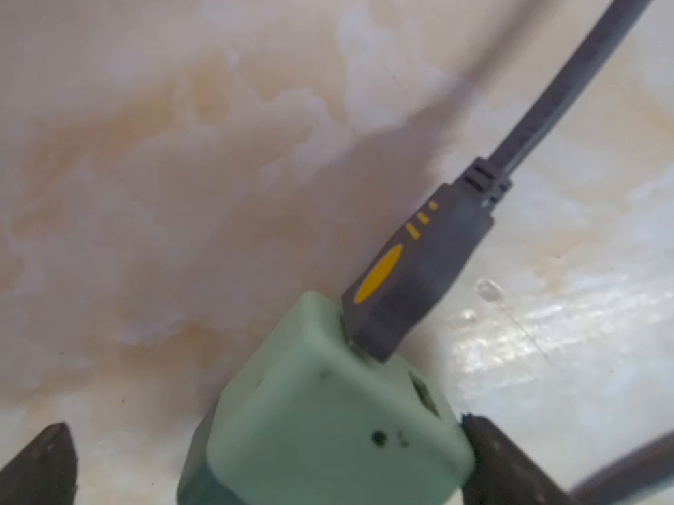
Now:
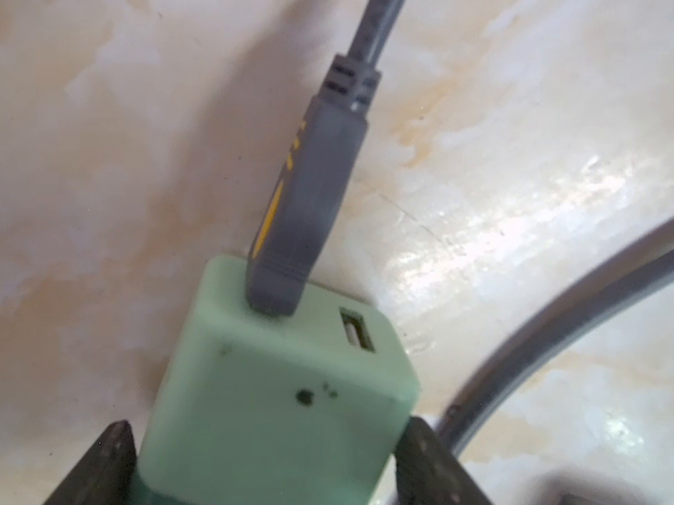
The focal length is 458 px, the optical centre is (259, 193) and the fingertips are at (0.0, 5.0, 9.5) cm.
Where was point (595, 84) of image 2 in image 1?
out of view
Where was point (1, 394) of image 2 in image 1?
[125, 418]
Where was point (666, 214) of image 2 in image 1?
out of view
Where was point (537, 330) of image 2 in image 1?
[630, 468]
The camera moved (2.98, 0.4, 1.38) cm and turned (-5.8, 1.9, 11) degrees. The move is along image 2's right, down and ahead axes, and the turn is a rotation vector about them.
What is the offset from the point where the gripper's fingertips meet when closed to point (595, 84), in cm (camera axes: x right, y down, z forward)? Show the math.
In image 1: out of view, so can't triangulate
Estimated depth ≈ 8.4 cm
Right of the camera = (x − centre x) × depth / focal length = (595 − 259) × 8.4 / 458 = 6.2 cm
Down from the camera = (y − centre y) × depth / focal length = (84 − 193) × 8.4 / 458 = -2.0 cm
From the fingertips = (right, down, depth) − fingertips = (6.2, -2.0, 8.4) − (0.0, 5.0, 9.5) = (6.2, -7.0, -1.1) cm
If I closed now, would that point be between the fingertips? no
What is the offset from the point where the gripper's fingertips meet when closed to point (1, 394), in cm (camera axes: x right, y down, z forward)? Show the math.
In image 1: (125, 418)
Lens distortion: small
Without the rotation = (125, 418) rotated by (5.8, -1.9, -11) degrees = (155, 386)
Parallax in x = 155 − 1 = 154 px
Pixels from centre = 155 − 259 = -104 px
Depth = (focal length × move right − pixels from centre × move ahead) / parallax = (458 × 2.98 − (-104) × 1.38) / 154 = (1364.84 − (-143.52)) / 154 = 1508.36 / 154 = 9.8 cm
Right of the camera ≈ -5.5 cm
Down from the camera ≈ 4.0 cm
From the fingertips = (right, down, depth) − fingertips = (-5.5, 4.0, 9.8) − (0.0, 5.0, 9.5) = (-5.5, -1.0, 0.3) cm
If I closed now, would that point be between the fingertips? no
